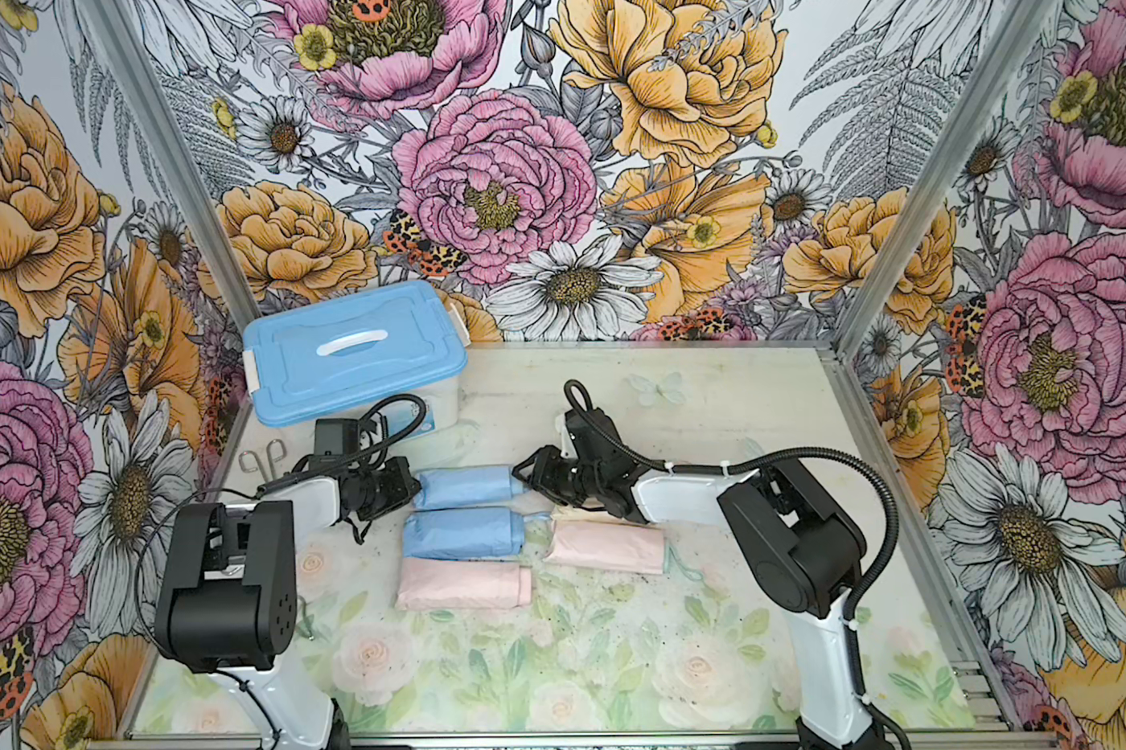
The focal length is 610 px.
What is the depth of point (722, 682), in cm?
83.5
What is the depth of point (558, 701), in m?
0.820
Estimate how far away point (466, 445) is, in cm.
108.9
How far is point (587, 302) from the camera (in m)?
1.213
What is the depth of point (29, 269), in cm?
68.9
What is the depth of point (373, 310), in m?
1.058
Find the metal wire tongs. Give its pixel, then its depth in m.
(274, 440), 1.079 m
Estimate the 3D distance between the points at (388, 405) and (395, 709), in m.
0.416
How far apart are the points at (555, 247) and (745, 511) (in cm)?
68.9
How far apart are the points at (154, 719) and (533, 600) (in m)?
0.522
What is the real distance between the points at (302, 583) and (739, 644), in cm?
64.6
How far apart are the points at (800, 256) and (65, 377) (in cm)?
115.3
